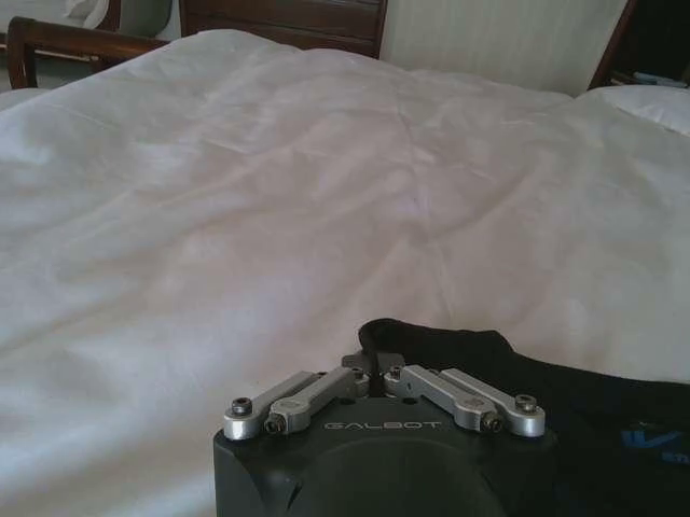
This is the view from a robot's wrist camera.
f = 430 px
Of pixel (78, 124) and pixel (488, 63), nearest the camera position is pixel (78, 124).
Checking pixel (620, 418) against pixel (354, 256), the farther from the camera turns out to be pixel (354, 256).
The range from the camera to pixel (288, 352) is 10.4 inches.
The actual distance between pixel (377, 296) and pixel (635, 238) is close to 13.0 inches.
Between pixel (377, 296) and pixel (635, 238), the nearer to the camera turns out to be pixel (377, 296).
